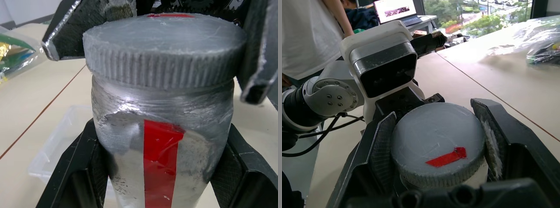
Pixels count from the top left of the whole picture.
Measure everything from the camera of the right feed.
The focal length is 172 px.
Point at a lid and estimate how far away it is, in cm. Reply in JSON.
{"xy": [438, 143], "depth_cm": 8.2}
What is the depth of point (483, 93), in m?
0.401
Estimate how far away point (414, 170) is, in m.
0.074
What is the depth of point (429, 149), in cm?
8.0
